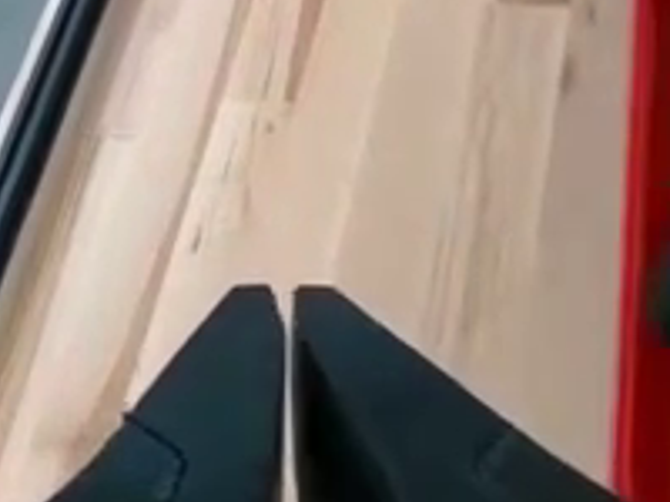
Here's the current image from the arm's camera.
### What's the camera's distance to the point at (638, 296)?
0.48 m

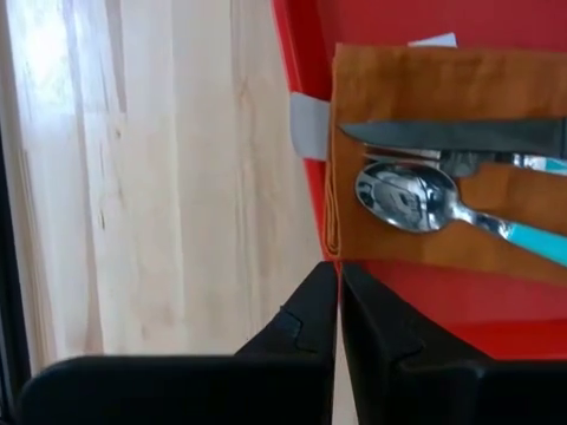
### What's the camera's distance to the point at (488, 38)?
0.19 m

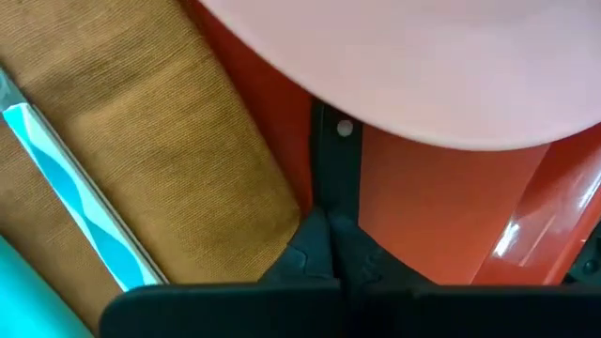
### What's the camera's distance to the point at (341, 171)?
0.11 m

